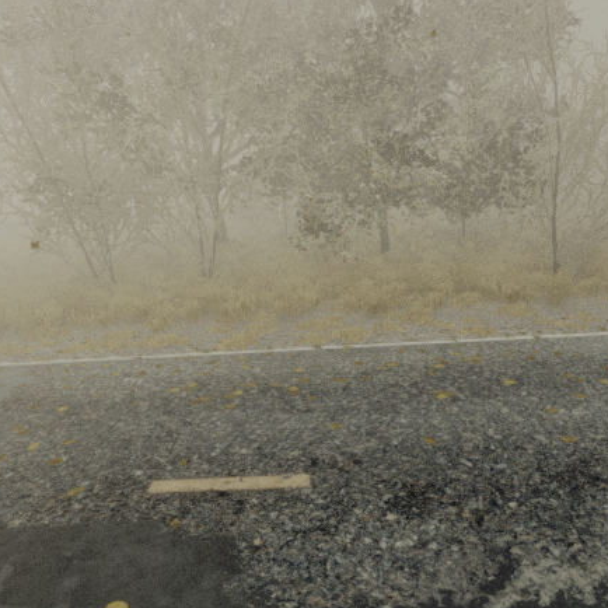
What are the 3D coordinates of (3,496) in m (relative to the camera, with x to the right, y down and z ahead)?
(-2.83, 1.83, 4.15)

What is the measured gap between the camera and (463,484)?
3.89 m

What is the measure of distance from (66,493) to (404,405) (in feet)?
12.1

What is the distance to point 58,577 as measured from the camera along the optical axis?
3224mm

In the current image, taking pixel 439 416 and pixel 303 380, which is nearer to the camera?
pixel 439 416

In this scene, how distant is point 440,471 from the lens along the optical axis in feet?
13.4

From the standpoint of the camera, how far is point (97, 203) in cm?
1314

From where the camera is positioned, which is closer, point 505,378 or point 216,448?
point 216,448

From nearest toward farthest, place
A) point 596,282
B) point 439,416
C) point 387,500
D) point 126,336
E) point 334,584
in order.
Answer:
point 334,584, point 387,500, point 439,416, point 126,336, point 596,282

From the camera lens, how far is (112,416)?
218 inches

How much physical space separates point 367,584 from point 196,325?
7.41m

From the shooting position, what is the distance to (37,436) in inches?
204

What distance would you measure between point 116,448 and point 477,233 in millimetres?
15117

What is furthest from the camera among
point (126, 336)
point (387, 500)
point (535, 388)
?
point (126, 336)

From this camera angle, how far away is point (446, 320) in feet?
28.3

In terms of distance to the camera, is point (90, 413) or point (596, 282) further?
point (596, 282)

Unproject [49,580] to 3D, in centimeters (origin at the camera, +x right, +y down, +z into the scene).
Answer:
(-187, 205, 320)

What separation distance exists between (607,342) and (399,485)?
5024 millimetres

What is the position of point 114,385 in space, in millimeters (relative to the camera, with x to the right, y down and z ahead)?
(-2756, 1217, 6492)

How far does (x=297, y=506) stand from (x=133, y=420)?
2.61 m

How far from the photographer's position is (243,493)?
13.0 feet

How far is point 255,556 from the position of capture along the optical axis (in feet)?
10.8

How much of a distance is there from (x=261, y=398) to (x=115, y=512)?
228 cm
